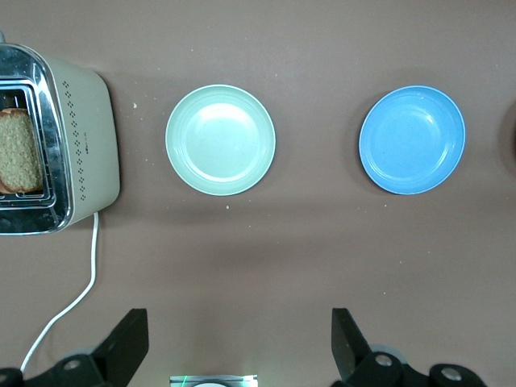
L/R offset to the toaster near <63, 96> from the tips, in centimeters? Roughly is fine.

left by 25 cm

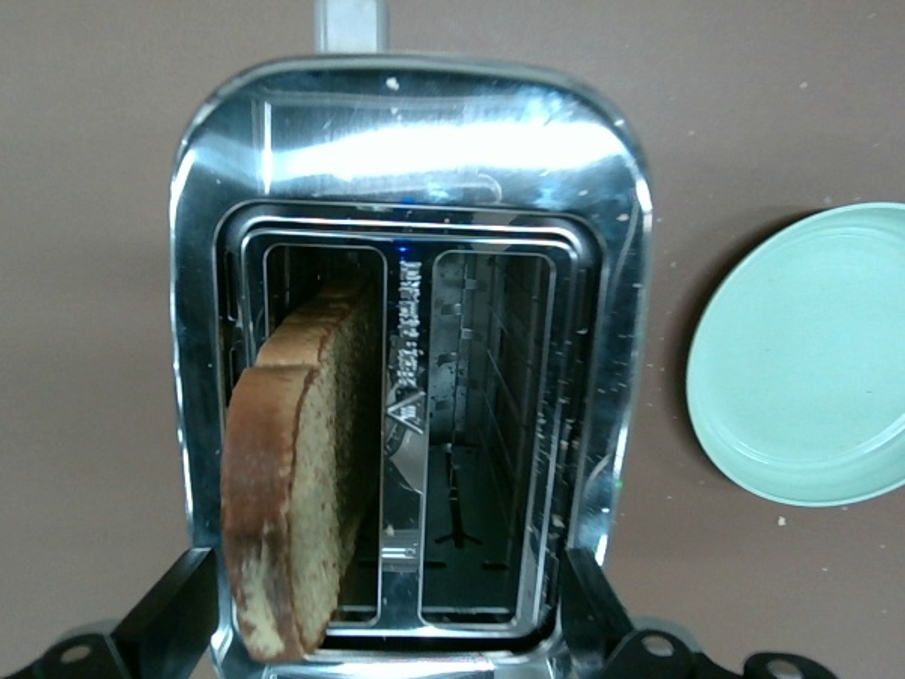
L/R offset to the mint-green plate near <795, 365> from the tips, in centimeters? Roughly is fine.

right by 25 cm

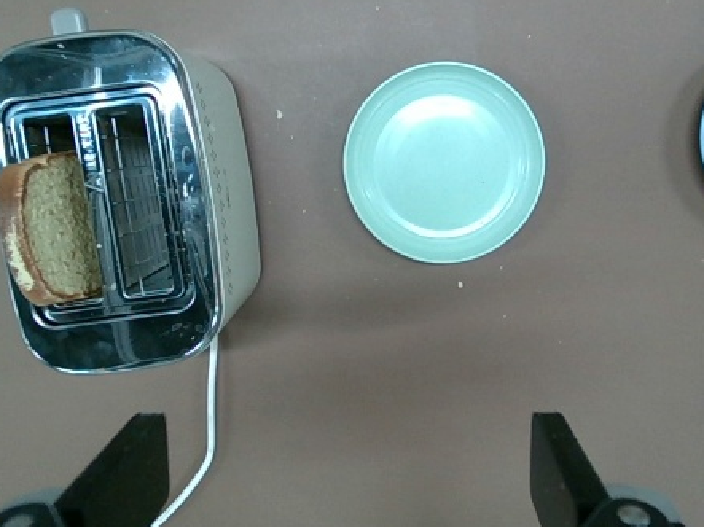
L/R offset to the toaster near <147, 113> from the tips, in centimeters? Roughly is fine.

left by 16 cm

